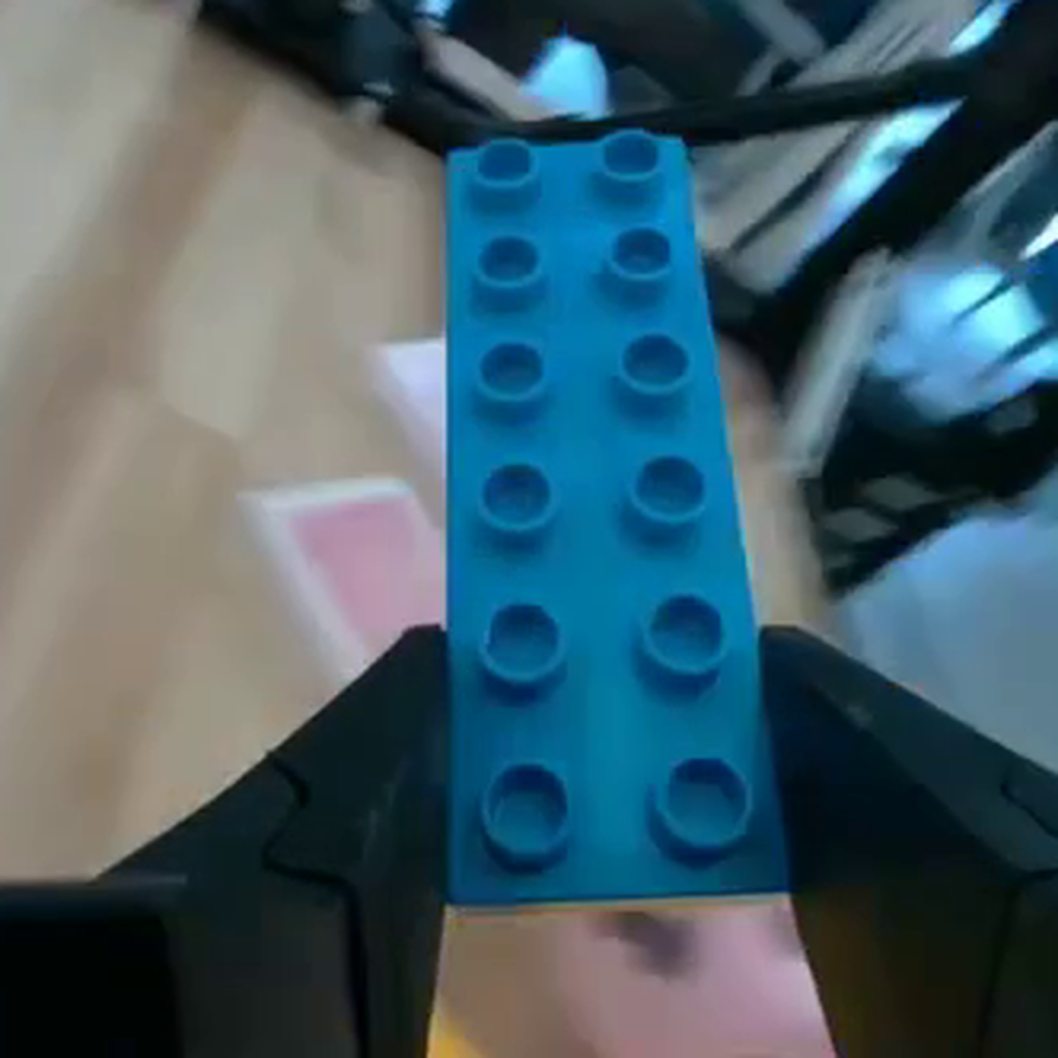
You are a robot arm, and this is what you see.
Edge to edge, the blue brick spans three centimetres.
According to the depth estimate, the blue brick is ten centimetres from the camera.
